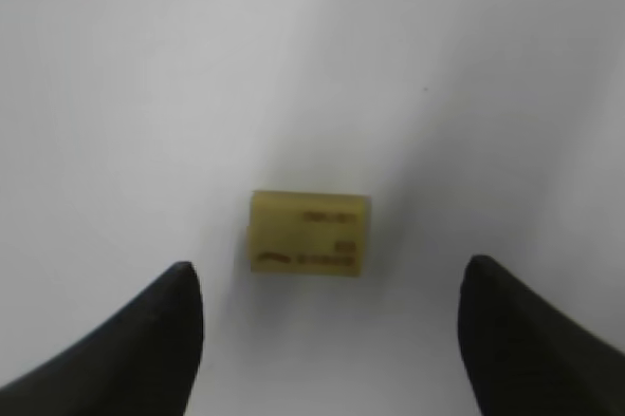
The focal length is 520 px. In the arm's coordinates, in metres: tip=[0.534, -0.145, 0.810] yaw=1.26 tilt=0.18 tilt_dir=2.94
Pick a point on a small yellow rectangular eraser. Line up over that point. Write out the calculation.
Small yellow rectangular eraser: pixel (308, 232)
Where the gripper would land: (332, 261)
Offset right in the image ≈ -0.007 m
Offset up in the image ≈ 0.008 m
Image right, in the arm's axes = (cos(yaw), sin(yaw)) = (cos(1.26), sin(1.26)) = (0.306, 0.952)
Image up, in the arm's axes = (-sin(yaw), cos(yaw)) = (-0.952, 0.306)
Move = offset right × image right + offset up × image up = -0.007 × (0.306, 0.952) + 0.008 × (-0.952, 0.306) = (-0.010, -0.004) m
Target = tip + move = (0.534, -0.145) + (-0.010, -0.004) = (0.524, -0.149) m
Distance to move = √((-0.010)² + (-0.004)²) = 0.011 m
Lined up already (within 0.02 m)? 0.011 < 0.02, so yes
